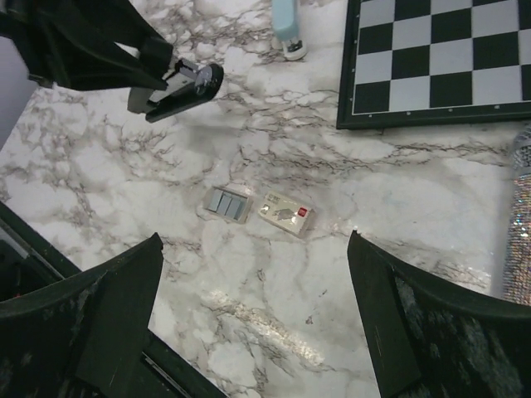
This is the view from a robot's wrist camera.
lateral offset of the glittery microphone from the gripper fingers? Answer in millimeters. right by 193
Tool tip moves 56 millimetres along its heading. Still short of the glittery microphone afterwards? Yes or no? no
